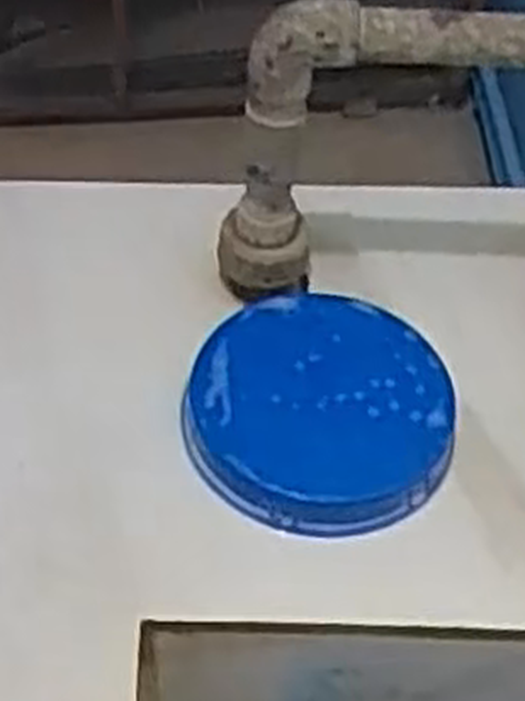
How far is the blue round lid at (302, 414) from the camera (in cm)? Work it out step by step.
Edges: (181, 416), (457, 416)
Physical size: about 12.8 cm
Size in the image = 457 - 181 = 276 px
Focal length: about 1230 px
Distance from the camera = focal length * physical size / size in the image = 1230 * 12.8 / 276 = 57.0 cm
